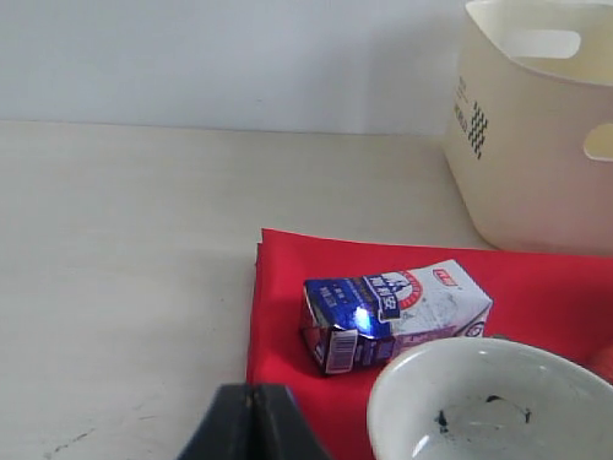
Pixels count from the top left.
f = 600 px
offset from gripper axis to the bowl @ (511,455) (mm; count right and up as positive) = 131, -126
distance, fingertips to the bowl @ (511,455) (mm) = 239
